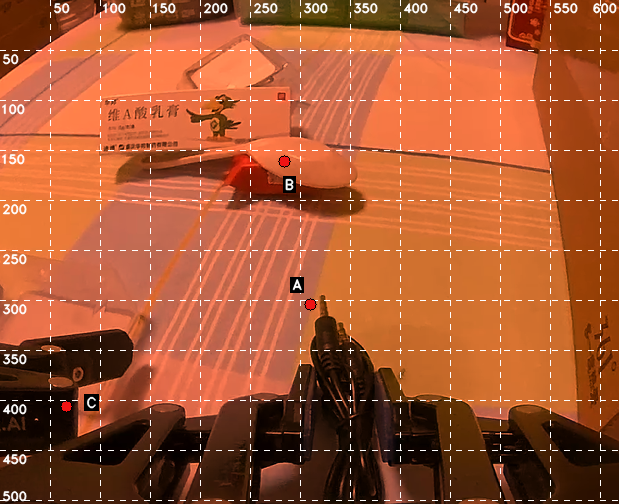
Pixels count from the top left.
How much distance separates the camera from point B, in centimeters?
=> 23.7
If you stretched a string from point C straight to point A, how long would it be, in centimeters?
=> 11.7
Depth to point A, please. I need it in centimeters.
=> 20.3
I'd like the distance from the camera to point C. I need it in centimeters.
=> 11.0
